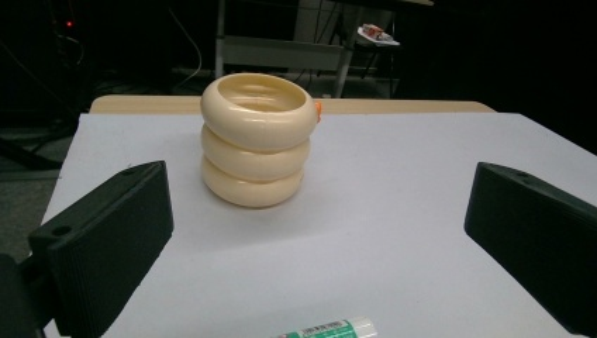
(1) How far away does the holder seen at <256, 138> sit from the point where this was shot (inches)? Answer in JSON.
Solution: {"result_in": 9.3}
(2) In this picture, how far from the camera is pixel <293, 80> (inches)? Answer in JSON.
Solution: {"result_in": 84.3}
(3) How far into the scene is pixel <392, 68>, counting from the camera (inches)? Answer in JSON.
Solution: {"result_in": 95.2}
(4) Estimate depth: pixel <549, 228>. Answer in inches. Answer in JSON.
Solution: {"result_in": 2.8}
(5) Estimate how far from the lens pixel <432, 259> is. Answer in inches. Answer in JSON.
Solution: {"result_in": 10.9}
